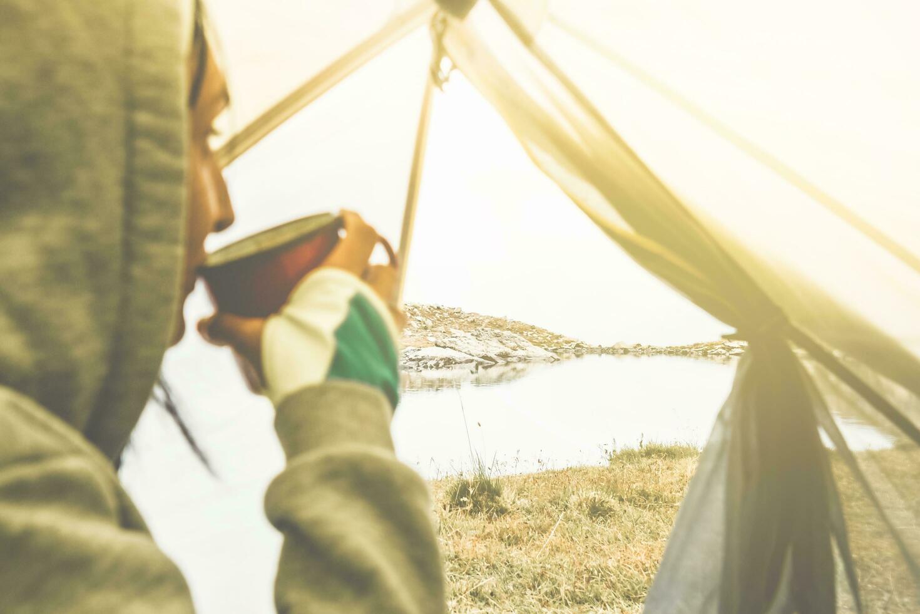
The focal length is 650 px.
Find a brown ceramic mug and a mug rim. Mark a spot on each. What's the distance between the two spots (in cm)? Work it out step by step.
Brown ceramic mug: at (270, 269), depth ~ 47.1 cm
Mug rim: at (268, 240), depth ~ 47.1 cm
Offset across the image ~ 2.0 cm
Depth offset = 47.1 - 47.1 = 0.0 cm
Total distance = sqrt(offset across the image**2 + depth offset**2) = sqrt(2.0**2 + 0.0**2) = 2.0 cm
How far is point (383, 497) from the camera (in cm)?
32.9
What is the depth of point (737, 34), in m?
0.543
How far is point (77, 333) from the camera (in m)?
0.308
